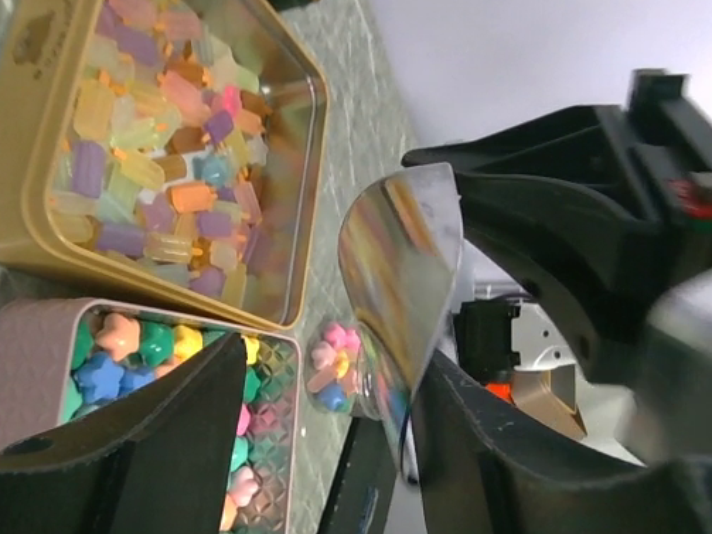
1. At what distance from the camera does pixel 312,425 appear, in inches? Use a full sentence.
Pixel 312,425 sits 18.3in from the camera.
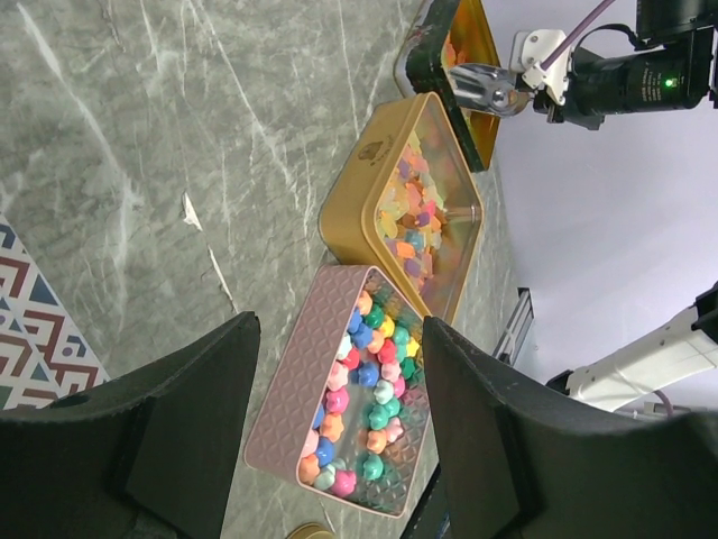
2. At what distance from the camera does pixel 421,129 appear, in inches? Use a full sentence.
Pixel 421,129 sits 18.7in from the camera.
